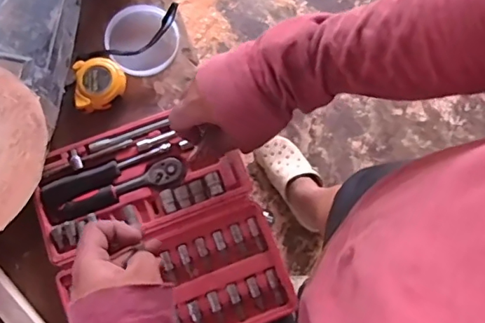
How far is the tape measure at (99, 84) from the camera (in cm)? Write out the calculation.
Edges: (99, 56), (99, 110)
Real span: about 6.6 cm
Apparent span = 110 - 56 = 54 px
Focal length: about 500 px
Distance = focal length * real span / apparent span = 500 * 6.6 / 54 = 61.1 cm
